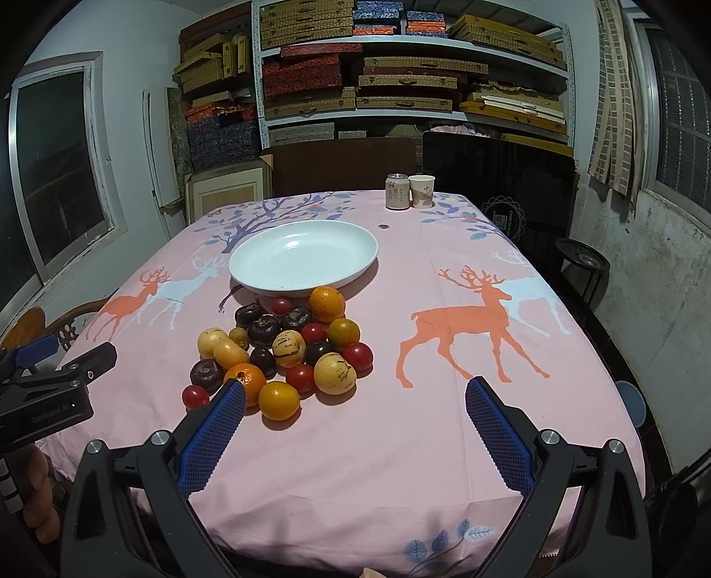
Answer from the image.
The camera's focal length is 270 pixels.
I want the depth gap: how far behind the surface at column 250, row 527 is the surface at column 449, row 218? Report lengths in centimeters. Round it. The surface at column 449, row 218 sits 48 centimeters further back.
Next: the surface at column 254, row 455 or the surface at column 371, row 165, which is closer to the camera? Pretty sure it's the surface at column 254, row 455.
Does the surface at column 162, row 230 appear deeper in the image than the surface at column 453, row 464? yes
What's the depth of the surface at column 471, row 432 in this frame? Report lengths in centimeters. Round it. 22 centimeters.
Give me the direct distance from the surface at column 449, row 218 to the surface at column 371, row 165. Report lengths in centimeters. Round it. I get 96 centimeters.
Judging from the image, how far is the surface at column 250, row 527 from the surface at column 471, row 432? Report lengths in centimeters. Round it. Roughly 21 centimeters.
